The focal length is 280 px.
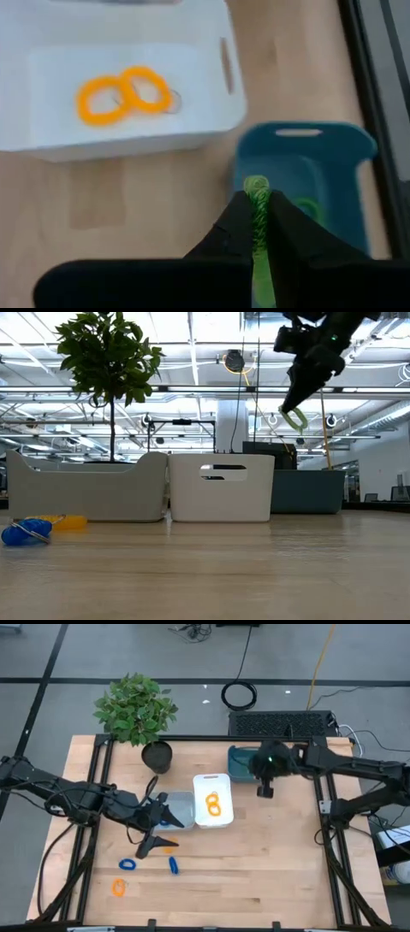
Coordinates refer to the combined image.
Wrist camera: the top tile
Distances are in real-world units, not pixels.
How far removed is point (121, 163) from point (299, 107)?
8.50 inches

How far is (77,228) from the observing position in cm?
25.7

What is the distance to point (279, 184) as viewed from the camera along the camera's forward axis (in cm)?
29.8

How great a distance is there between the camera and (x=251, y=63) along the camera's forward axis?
0.333m

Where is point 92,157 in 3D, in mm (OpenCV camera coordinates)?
(-103, 4, 265)

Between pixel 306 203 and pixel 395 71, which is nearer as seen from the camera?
pixel 306 203

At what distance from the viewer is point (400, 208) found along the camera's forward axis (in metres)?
0.310

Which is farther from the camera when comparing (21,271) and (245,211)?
(21,271)

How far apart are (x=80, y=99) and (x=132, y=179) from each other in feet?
0.302

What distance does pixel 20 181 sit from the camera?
0.258 m

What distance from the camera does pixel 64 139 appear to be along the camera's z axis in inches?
10.63

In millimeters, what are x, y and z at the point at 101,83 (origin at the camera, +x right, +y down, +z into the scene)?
(-102, -70, 284)

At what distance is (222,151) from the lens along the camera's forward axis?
299mm

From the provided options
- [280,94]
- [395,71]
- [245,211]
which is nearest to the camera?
[245,211]

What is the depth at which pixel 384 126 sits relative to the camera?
33.2 centimetres

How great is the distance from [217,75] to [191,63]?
0.046m

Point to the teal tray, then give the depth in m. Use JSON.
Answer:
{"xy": [344, 184], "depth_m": 0.282}

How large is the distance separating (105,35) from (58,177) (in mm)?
151
